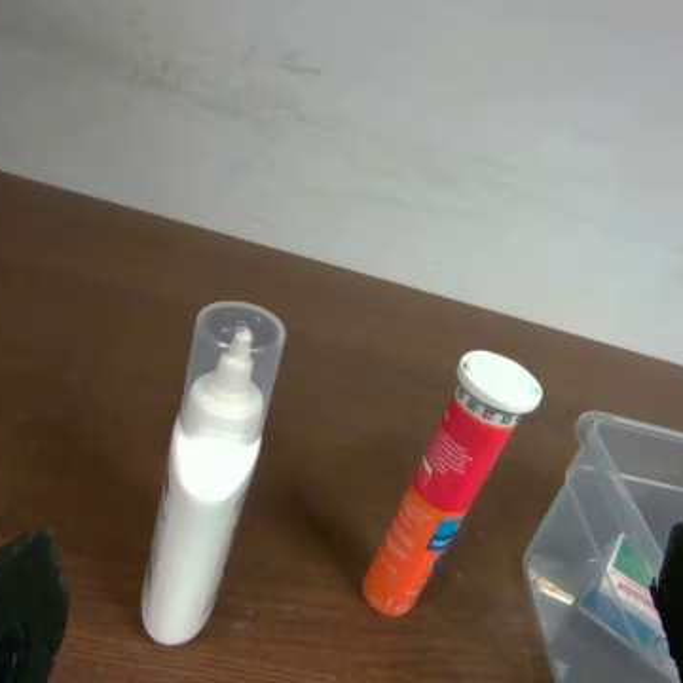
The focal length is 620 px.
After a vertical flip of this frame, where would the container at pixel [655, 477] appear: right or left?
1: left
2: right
2
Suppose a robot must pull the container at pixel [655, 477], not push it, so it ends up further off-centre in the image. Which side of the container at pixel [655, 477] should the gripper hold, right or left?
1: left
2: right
2
